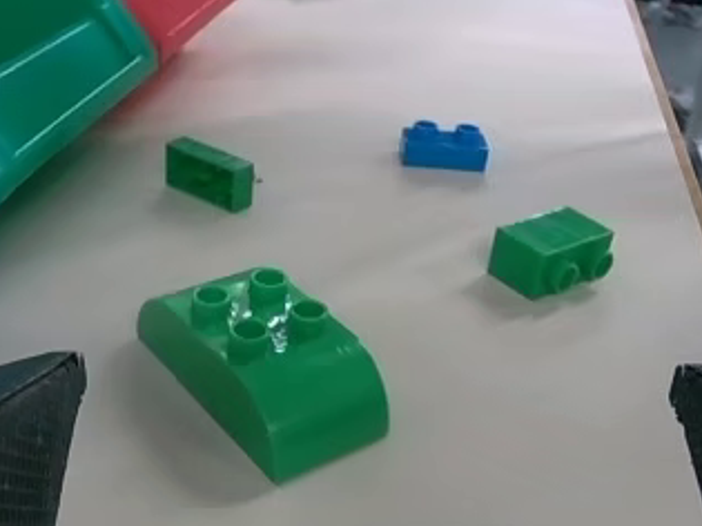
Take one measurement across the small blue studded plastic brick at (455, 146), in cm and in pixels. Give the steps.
True size ≈ 3.1 cm
Edges: (401, 142), (486, 149)
Apparent size = sqrt((486 - 401)^2 + (149 - 142)^2) = 85 px
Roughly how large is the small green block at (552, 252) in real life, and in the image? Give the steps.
True size ≈ 3.7 cm
Edges: (488, 271), (610, 236)
Apparent size = sqrt((610 - 488)^2 + (271 - 236)^2) = 127 px
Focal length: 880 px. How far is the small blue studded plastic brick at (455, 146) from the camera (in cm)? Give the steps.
Distance from the camera = focal length * true size / apparent size = 880 * 3.1 / 85 = 32.1 cm
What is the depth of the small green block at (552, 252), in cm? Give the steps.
Distance from the camera = focal length * true size / apparent size = 880 * 3.7 / 127 = 25.6 cm
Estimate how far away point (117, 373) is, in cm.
21.8
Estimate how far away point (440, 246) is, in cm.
28.1
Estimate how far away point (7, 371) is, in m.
0.090
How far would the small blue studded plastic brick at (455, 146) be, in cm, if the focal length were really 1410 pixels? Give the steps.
Distance from the camera = focal length * true size / apparent size = 1410 * 3.1 / 85 = 51.4 cm
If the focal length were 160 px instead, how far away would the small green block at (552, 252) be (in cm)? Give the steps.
Distance from the camera = focal length * true size / apparent size = 160 * 3.7 / 127 = 4.7 cm
